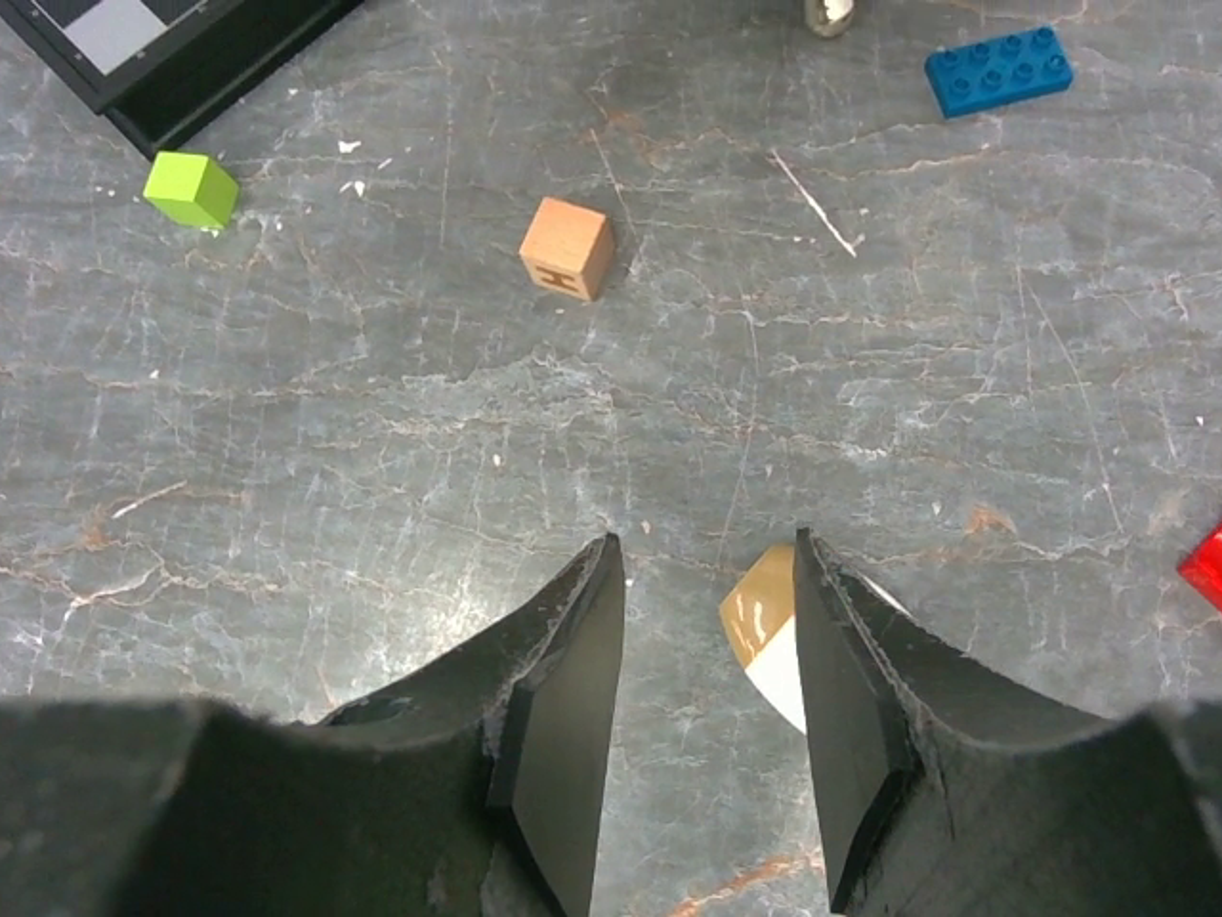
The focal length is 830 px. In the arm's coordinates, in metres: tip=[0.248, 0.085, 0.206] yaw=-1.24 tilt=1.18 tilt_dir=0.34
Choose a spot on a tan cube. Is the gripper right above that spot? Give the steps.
Tan cube: pixel (566, 253)
Going straight down, the gripper lands at: (728, 635)
Offset right in the picture ≈ -0.068 m
Offset up in the picture ≈ 0.160 m
Picture right, in the arm's axes = (cos(yaw), sin(yaw)) = (cos(-1.24), sin(-1.24)) = (0.325, -0.946)
Picture up, in the arm's axes = (-sin(yaw), cos(yaw)) = (0.946, 0.325)
Move = offset right × picture right + offset up × picture up = -0.068 × (0.325, -0.946) + 0.160 × (0.946, 0.325) = (0.129, 0.116) m
Target = tip + move = (0.248, 0.085) + (0.129, 0.116) = (0.377, 0.201) m
Distance to move = √(0.129² + 0.116²) = 0.173 m
Lined up (within 0.02 m)? 0.173 ≥ 0.02, so no
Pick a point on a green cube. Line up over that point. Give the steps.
Green cube: pixel (188, 182)
Going straight down, the gripper lands at: (728, 635)
Offset right in the picture ≈ -0.246 m
Offset up in the picture ≈ 0.204 m
Picture right, in the arm's axes = (cos(yaw), sin(yaw)) = (cos(-1.24), sin(-1.24)) = (0.325, -0.946)
Picture up, in the arm's axes = (-sin(yaw), cos(yaw)) = (0.946, 0.325)
Move = offset right × picture right + offset up × picture up = -0.246 × (0.325, -0.946) + 0.204 × (0.946, 0.325) = (0.113, 0.299) m
Target = tip + move = (0.248, 0.085) + (0.113, 0.299) = (0.361, 0.384) m
Distance to move = √(0.113² + 0.299²) = 0.320 m
Lined up before the move (within 0.02 m)? 0.320 ≥ 0.02, so no
